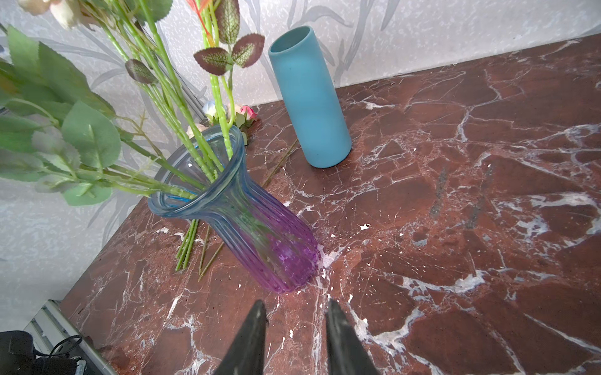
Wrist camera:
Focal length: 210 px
**Need to align with the blue cylinder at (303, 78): what's my horizontal and vertical correction?**
20 mm right / 83 mm up.

**Within 30 mm, is the end effector aimed at the vase at (222, 203)?**
No.

**What's the forward offset of the vase at (222, 203) from the fingertips along the tool axis?**
93 mm.

**how far in front of the tool tip is the blue cylinder, along the approach**
281 mm.

